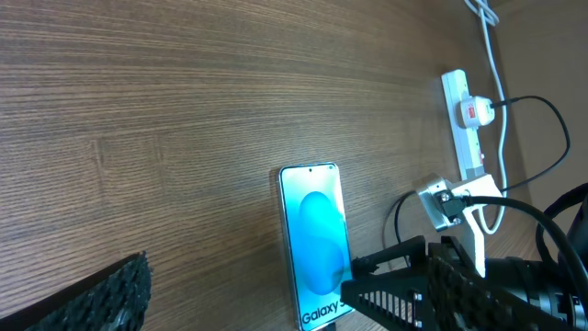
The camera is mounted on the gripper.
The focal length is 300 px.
Q1. whats the distance to the phone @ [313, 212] from the gripper fingers
A1. Roughly 182 mm.

